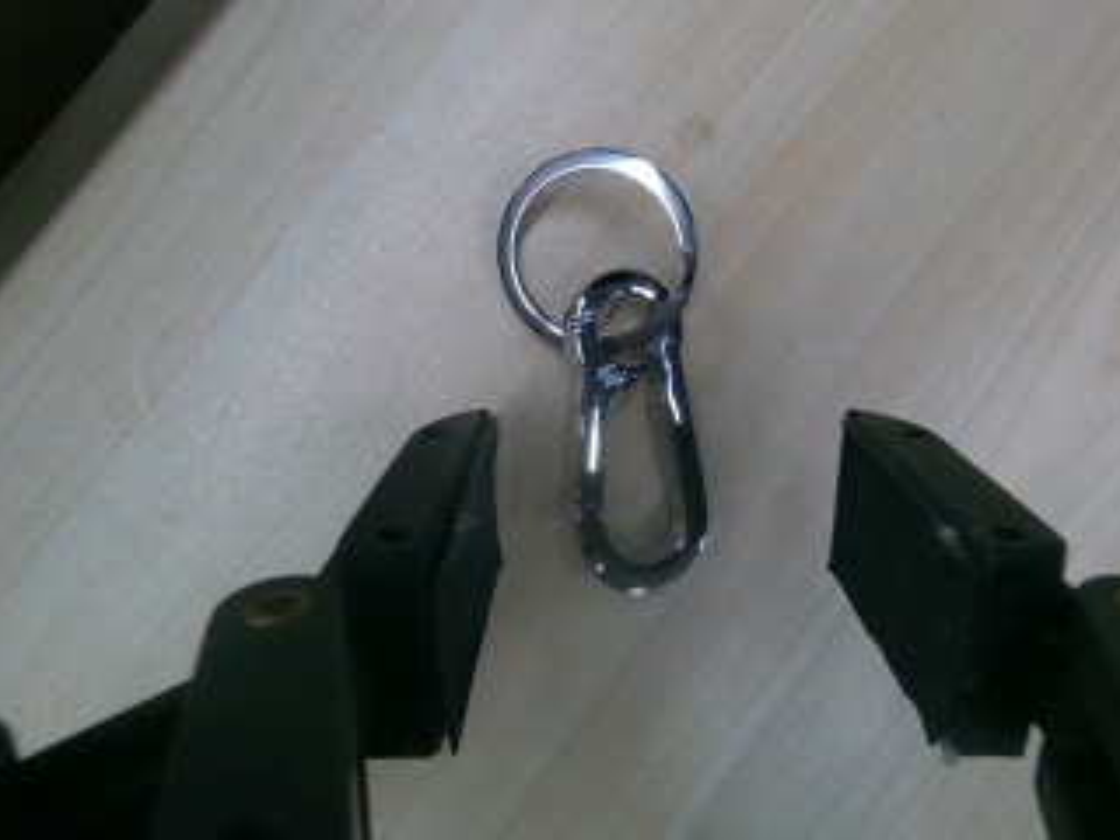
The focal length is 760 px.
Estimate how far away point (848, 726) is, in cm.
13.0
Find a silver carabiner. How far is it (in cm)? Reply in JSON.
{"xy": [614, 372], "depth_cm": 11.7}
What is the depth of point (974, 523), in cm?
7.2
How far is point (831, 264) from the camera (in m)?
0.125
